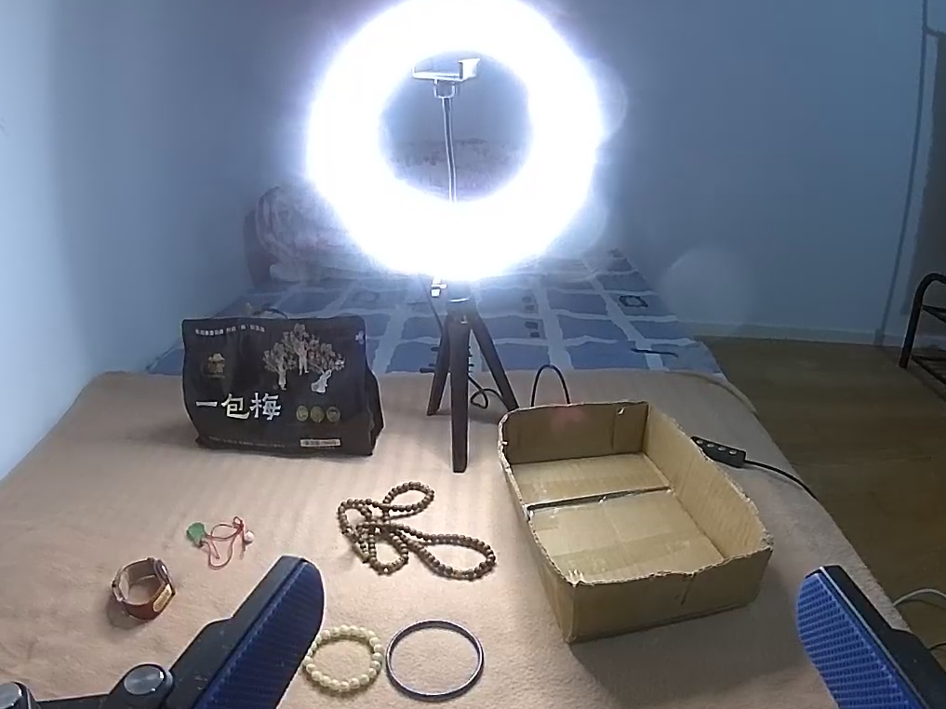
closer to camera: the cardboard box @ [641, 529] or the black snack bag? Answer: It's the cardboard box.
With the gripper opened to 11 centimetres, will the cardboard box @ [641, 529] fit between the fingers? Answer yes or no. Answer: No
Looking at this photo, what's the depth of the black tripod @ [465, 320]? Answer: About 60.0 centimetres from the camera.
